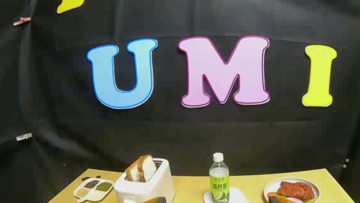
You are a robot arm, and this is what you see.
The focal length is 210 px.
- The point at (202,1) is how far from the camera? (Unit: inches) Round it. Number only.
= 31
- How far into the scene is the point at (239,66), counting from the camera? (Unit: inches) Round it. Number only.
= 31
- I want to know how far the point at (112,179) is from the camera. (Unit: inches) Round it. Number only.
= 34
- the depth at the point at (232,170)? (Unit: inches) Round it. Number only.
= 34
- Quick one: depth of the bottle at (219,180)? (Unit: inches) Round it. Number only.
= 22
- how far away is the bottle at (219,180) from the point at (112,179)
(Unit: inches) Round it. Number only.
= 21
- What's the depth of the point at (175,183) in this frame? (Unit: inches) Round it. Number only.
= 31
